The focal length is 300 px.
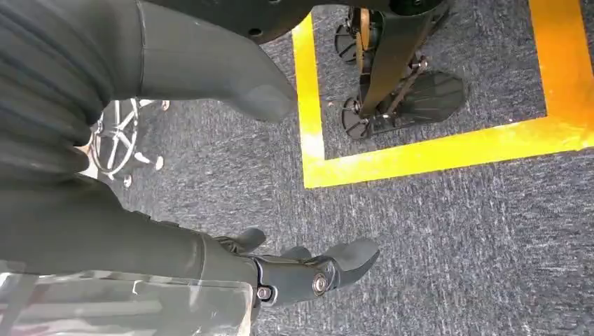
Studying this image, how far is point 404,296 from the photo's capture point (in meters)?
0.60

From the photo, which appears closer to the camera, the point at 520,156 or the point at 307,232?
the point at 520,156

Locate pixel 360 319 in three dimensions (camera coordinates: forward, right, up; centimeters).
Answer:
(64.3, 13.4, -31.8)

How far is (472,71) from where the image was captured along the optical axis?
1.909 ft

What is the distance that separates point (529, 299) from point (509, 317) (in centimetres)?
4.5

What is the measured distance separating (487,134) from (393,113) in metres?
0.18

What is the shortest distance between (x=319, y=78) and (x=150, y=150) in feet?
2.34

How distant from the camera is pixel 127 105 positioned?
3.893 ft

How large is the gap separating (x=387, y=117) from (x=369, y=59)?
253 mm

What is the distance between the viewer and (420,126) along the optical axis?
2.046 feet

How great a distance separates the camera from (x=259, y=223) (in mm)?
820

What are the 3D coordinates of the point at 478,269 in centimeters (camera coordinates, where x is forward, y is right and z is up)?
(54.1, 32.6, -17.8)

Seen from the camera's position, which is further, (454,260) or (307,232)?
(307,232)

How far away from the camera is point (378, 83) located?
45.2 centimetres

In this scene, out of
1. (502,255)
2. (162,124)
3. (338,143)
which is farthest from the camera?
(162,124)

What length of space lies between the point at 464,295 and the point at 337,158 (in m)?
0.37

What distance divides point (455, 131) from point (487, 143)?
5.8cm

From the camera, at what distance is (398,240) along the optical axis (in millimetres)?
622

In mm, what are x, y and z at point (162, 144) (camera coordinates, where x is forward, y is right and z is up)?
(1087, -483, 93)

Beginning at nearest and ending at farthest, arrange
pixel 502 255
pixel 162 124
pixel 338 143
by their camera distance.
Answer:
pixel 502 255
pixel 338 143
pixel 162 124

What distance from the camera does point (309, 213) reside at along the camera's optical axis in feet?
2.43

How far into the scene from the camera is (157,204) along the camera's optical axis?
42.01 inches

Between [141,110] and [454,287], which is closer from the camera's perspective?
[454,287]
